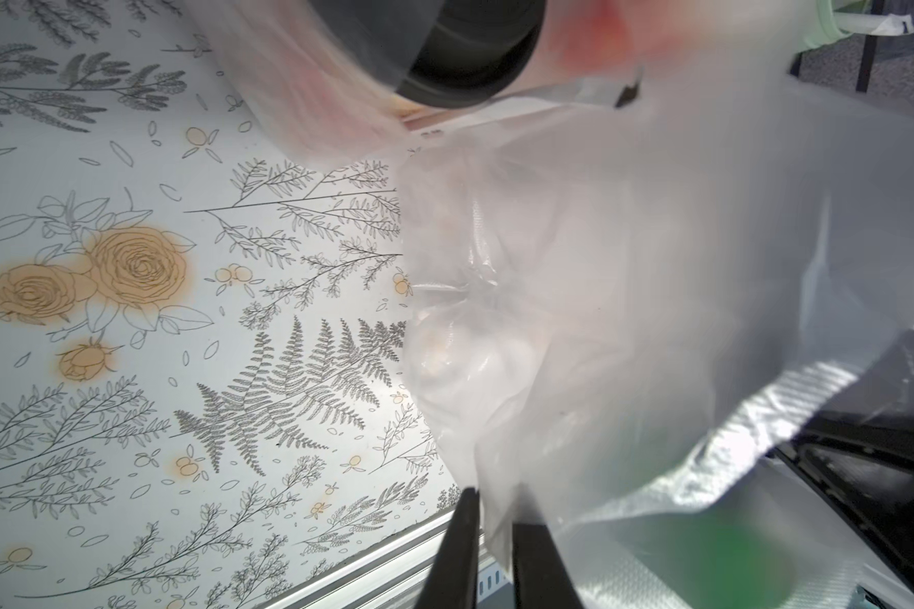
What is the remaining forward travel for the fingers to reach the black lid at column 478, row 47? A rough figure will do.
5 cm
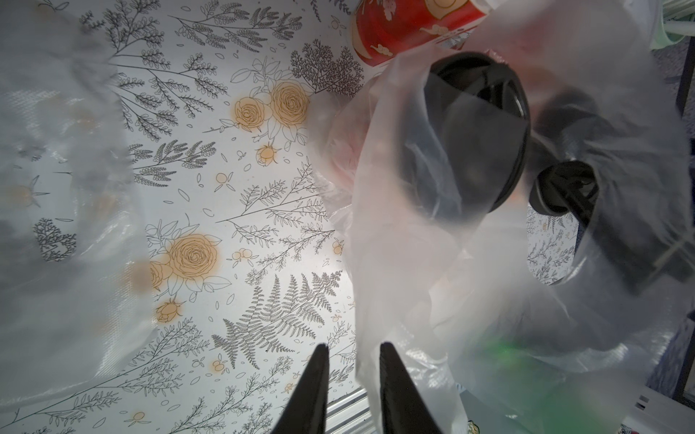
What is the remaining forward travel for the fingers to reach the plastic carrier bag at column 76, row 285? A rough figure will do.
10 cm
